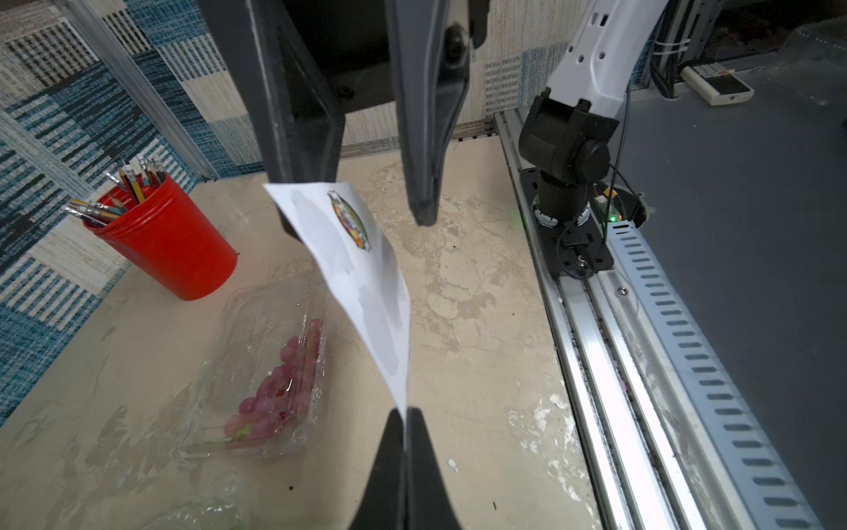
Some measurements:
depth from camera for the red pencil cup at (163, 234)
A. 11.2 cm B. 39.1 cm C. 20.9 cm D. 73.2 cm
B.

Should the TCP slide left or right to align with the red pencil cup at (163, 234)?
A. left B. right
A.

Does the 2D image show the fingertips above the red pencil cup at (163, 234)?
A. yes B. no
B.

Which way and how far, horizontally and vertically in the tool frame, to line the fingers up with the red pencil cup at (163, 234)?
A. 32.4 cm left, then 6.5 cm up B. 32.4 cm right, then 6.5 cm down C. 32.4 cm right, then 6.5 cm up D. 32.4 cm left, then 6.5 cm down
D.

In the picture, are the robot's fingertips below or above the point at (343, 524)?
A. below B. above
B.

